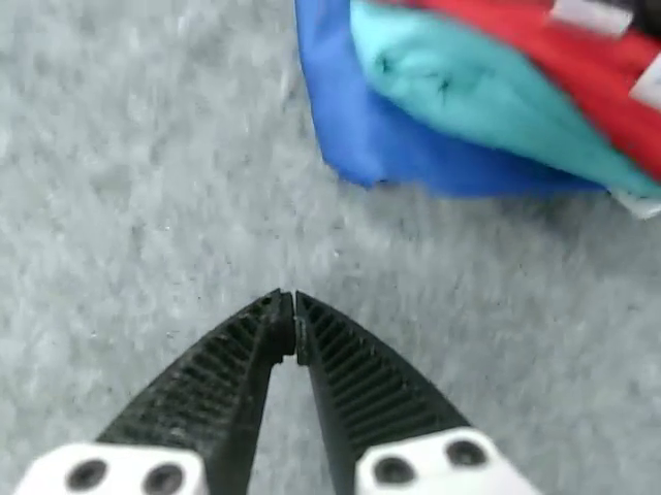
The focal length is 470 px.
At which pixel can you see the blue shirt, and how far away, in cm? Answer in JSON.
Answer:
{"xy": [413, 155], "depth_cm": 14.1}

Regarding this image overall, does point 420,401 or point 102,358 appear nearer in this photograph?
point 420,401

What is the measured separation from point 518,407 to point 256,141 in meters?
0.12

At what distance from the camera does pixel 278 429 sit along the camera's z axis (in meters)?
0.14

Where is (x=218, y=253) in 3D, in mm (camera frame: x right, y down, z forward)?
(-34, 4, 151)

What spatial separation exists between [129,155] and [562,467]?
16.8cm

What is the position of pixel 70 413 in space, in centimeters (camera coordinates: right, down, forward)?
(-7.5, 5.1, 13.9)

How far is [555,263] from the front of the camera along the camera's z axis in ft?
0.51

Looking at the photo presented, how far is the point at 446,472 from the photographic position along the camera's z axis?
0.241ft

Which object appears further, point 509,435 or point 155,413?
point 509,435

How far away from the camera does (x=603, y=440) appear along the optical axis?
0.472ft

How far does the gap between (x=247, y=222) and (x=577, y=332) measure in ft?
0.37

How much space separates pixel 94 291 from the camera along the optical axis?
0.482ft

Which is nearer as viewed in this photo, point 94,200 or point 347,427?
point 347,427

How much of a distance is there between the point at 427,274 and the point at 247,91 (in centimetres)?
8.7

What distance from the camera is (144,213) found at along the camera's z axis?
0.15 meters

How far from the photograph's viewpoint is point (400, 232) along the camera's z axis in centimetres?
15.5

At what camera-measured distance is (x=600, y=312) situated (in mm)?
152
